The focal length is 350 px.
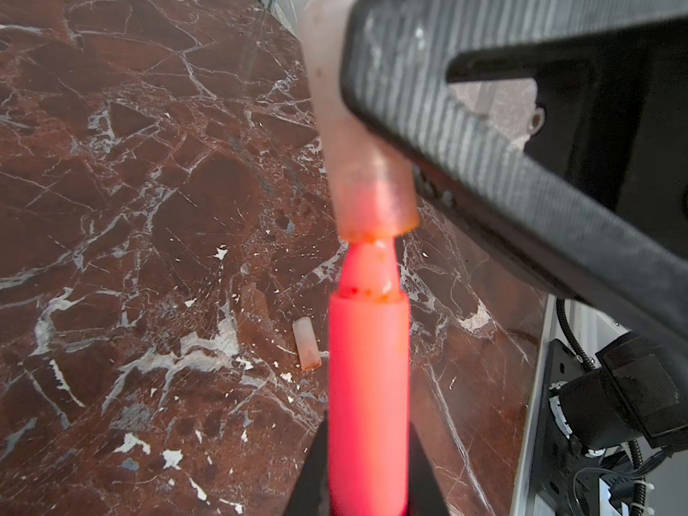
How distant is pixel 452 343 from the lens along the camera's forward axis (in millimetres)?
370

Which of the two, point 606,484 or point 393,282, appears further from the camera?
point 606,484

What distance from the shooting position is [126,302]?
0.250m

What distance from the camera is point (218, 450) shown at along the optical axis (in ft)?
0.743

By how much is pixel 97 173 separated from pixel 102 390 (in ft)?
0.544

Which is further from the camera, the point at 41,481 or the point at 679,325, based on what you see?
the point at 41,481

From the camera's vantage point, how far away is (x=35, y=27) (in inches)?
13.92

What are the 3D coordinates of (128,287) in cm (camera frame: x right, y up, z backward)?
(-14.7, -1.8, -25.6)

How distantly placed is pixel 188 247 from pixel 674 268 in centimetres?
29.9

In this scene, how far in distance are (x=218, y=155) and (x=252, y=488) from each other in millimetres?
343

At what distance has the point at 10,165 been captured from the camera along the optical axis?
268 millimetres

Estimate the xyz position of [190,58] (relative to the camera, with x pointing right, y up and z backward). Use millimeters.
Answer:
(-188, 232, -441)

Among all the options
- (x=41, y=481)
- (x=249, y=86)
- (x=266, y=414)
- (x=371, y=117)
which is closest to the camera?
(x=371, y=117)

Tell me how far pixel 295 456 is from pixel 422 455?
0.193 m

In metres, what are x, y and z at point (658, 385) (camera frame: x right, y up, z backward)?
(0.255, -0.096, -0.272)

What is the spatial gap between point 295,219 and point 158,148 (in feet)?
0.455

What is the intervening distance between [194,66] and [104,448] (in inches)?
15.49

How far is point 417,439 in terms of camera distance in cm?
7.8

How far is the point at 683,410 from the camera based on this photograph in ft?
0.853

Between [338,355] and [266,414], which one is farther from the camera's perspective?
[266,414]

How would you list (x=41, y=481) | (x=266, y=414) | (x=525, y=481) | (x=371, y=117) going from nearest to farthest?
(x=371, y=117) → (x=41, y=481) → (x=266, y=414) → (x=525, y=481)

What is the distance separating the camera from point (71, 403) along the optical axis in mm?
208

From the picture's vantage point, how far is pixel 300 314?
307 mm
